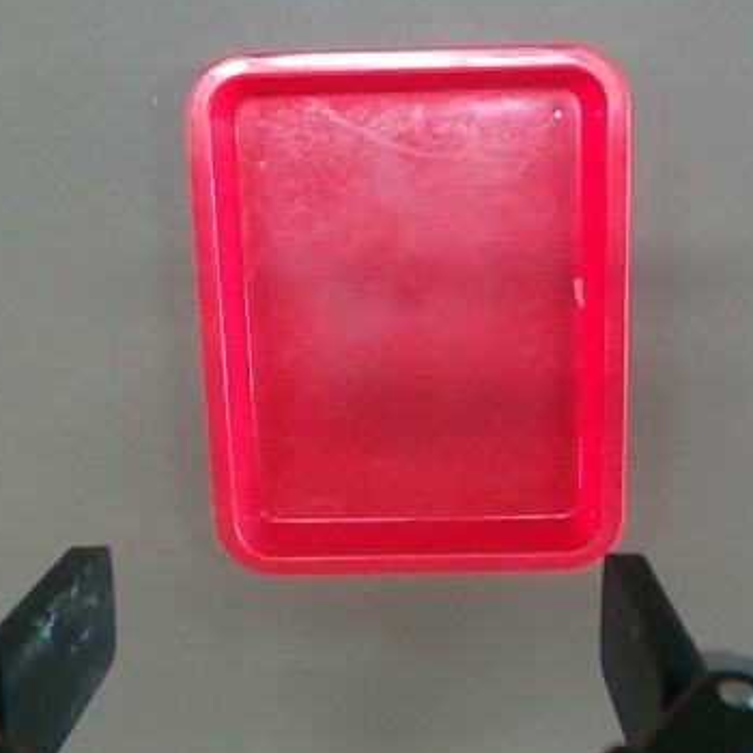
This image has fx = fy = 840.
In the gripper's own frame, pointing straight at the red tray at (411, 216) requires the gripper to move up.
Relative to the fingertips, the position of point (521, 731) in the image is lower.
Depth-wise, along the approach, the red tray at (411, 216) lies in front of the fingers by 38.3 cm.
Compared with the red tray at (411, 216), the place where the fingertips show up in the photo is lower.
